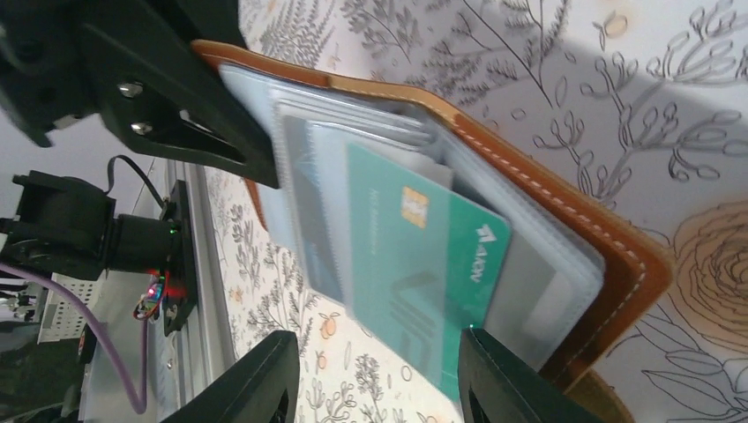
Operator: In a copy of this image mirrored left-to-right, is the teal-green card at pixel [430, 240] to the right or left of the wallet at pixel [585, 270]?
Robot: right
Operator: If a scanner moves across this frame right to left, which of the wallet at pixel [585, 270] or the teal-green card at pixel [430, 240] gets scanned earlier?
Robot: the wallet
Operator: Of two statements, 'the leather at pixel [637, 260] is left of the centre' and 'the leather at pixel [637, 260] is right of the centre', which is true, the first or the second?
Robot: the second
Operator: Suppose you stand behind the camera facing the same way. Which shoulder, left or right, is the leather at pixel [637, 260] closer to?
Robot: right
